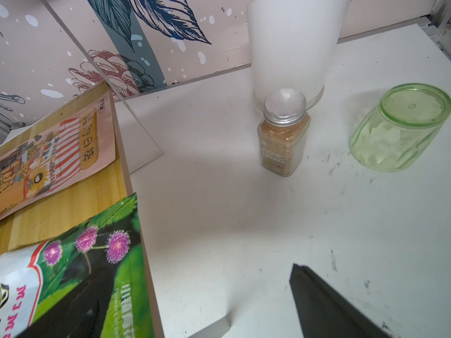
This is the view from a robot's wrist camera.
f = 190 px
**Question:** Tell me if the small jar at (283,126) would slide into a 8 centimetres opening without touching the sides. Reply YES or NO.
**Answer:** YES.

**Question:** What's the depth of the small jar at (283,126) in this frame in centimeters?
**Answer:** 21 centimetres.

